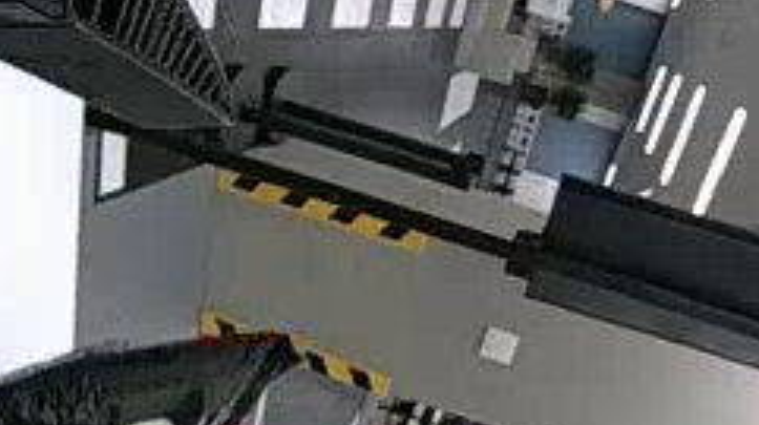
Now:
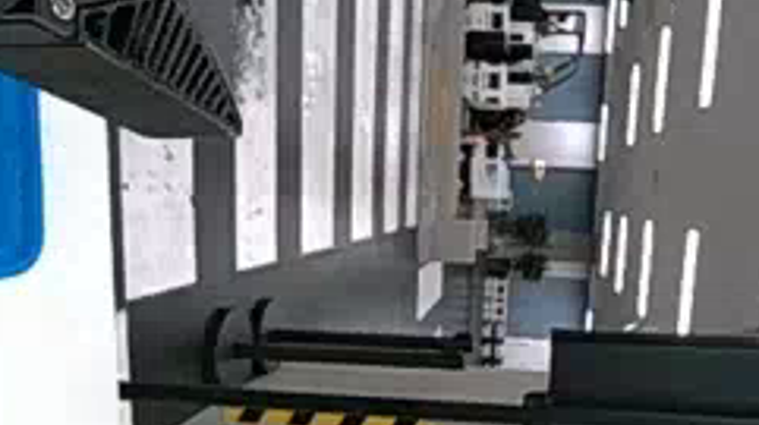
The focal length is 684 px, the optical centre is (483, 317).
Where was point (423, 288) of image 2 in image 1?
[452, 97]
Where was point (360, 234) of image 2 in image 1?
[399, 21]
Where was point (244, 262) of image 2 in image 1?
[267, 21]
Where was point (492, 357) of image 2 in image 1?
[505, 186]
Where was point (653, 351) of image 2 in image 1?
[660, 222]
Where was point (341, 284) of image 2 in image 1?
[366, 71]
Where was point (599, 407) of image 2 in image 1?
[587, 263]
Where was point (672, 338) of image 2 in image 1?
[684, 215]
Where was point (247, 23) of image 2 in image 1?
out of view
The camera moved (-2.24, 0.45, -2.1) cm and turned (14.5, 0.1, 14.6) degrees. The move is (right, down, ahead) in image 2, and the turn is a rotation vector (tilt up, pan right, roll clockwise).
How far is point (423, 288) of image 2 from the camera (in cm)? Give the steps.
In image 1: (452, 97)
Lens distortion: small
Corrected for the turn = (452, 97) rotated by (-14.5, -0.1, -14.6) degrees = (422, 290)
Parallax in y = 290 - 288 = 2 px, too small to triangulate
Depth by eye ~ 666.4 cm
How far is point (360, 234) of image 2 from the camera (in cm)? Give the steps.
In image 1: (399, 21)
Lens distortion: small
Corrected for the turn = (399, 21) rotated by (-14.5, -0.1, -14.6) degrees = (357, 236)
Parallax in x = 357 - 360 = -3 px, too small to triangulate
Depth by eye ~ 419.8 cm
